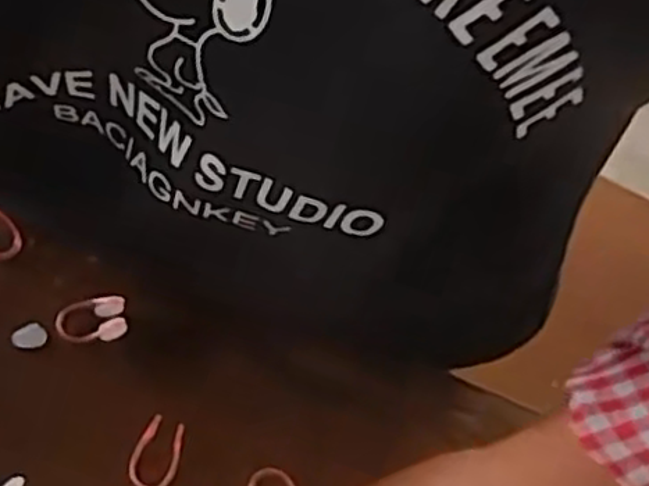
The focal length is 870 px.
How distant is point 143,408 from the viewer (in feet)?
1.344

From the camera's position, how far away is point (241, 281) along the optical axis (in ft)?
1.411

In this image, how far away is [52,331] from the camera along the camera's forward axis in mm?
420

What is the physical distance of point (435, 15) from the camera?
0.604 ft

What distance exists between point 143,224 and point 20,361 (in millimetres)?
96

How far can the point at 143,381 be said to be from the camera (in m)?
0.414

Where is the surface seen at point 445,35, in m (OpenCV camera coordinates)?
(0.022, -0.042, 0.186)

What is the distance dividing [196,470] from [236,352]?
60 millimetres

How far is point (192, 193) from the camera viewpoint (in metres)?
0.264

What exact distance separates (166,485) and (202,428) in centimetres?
3.2

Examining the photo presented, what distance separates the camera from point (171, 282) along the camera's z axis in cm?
43.5

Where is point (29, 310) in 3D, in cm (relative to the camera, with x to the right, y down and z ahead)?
(-15.1, 3.4, 42.1)

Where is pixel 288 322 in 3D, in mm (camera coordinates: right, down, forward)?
(-21, 40, 434)

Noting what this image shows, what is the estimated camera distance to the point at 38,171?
0.446 metres

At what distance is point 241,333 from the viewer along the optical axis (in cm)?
42.7

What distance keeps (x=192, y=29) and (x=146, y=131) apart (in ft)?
0.208

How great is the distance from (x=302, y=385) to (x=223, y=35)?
0.846 ft
